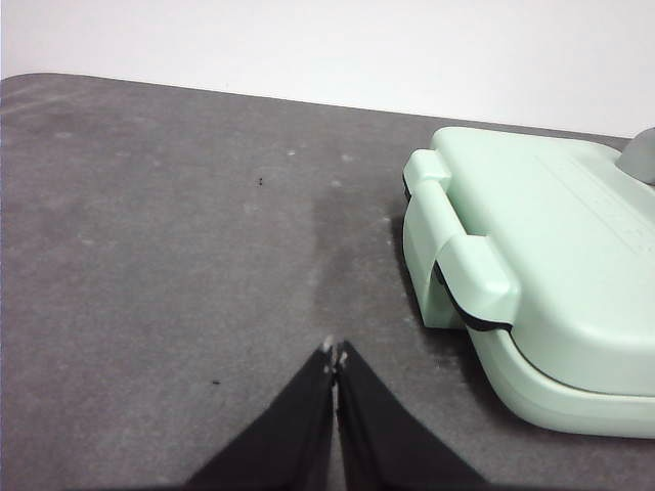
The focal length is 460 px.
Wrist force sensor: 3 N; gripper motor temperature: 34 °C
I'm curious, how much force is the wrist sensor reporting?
The wrist force sensor is reporting 3 N.

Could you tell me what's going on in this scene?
A pale mint-green object with rounded edges, like a closed appliance or case, sits on a dark grey surface at the right. Part of a grey rounded item shows at the right edge, and the dark tips of a gripper reach in from the bottom. The rest of the surface is mostly empty, with a pale wall behind it.

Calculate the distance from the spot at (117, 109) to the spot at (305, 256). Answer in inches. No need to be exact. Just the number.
14

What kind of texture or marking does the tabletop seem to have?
It looks mottled, with faint pale flecks and a couple of small dark specks.

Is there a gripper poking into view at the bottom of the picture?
Yes, the tips of a gripper are visible at the bottom.

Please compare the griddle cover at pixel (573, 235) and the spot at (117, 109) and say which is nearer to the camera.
griddle cover at pixel (573, 235)

